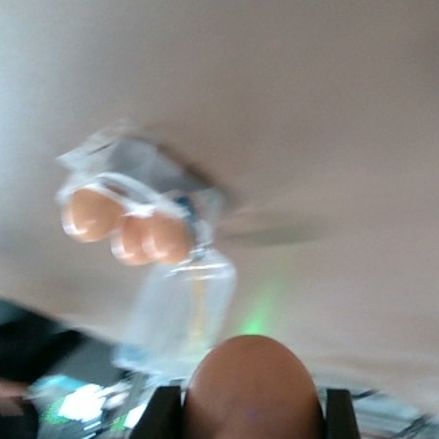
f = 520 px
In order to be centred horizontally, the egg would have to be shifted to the right.
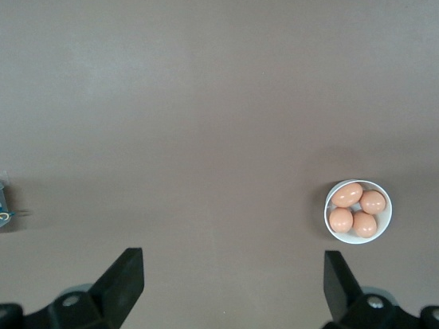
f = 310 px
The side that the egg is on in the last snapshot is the right.
